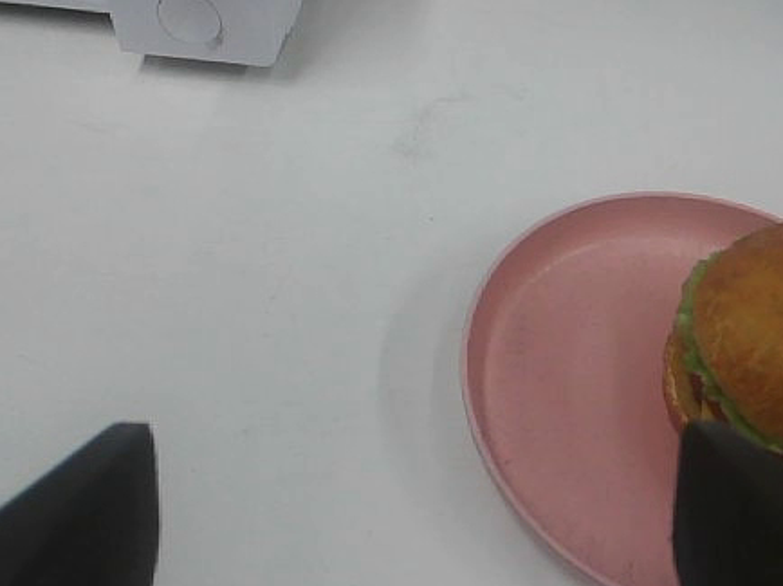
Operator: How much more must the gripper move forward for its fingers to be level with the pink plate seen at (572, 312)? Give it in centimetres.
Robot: 28.0
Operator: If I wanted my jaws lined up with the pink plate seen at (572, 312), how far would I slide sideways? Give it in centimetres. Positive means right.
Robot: 7.8
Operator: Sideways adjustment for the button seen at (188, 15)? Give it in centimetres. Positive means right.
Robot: -11.9
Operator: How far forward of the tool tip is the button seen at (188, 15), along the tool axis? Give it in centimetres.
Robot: 41.4
